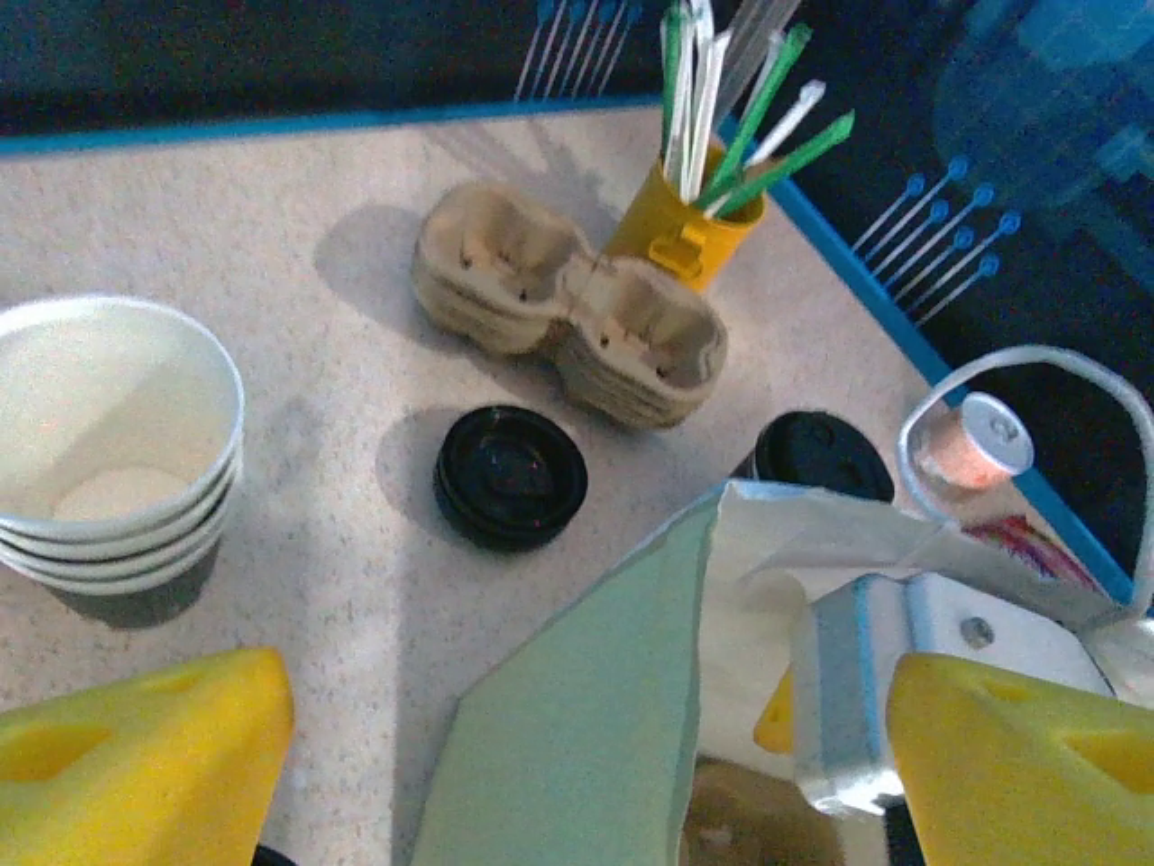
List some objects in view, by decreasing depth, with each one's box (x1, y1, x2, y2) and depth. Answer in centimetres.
1. yellow mug: [604, 148, 766, 294], 51.9 cm
2. green straw: [698, 110, 855, 218], 50.7 cm
3. green straw: [694, 23, 813, 207], 49.8 cm
4. white plastic utensil: [682, 31, 732, 200], 48.4 cm
5. green straw: [662, 4, 683, 161], 45.3 cm
6. black plastic lid: [435, 406, 588, 550], 42.6 cm
7. black plastic lid: [756, 411, 894, 502], 39.9 cm
8. white paper bowl: [0, 296, 243, 543], 28.8 cm
9. white paper bowl: [0, 453, 243, 567], 22.1 cm
10. paper bag: [413, 482, 1109, 866], 18.2 cm

